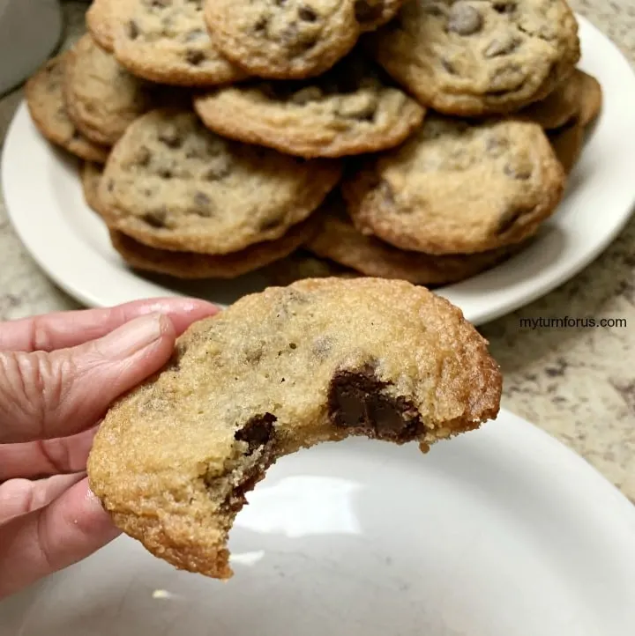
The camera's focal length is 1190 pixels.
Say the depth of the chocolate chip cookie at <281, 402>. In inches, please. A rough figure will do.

About 9 in.

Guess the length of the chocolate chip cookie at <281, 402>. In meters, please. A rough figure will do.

around 0.08 m

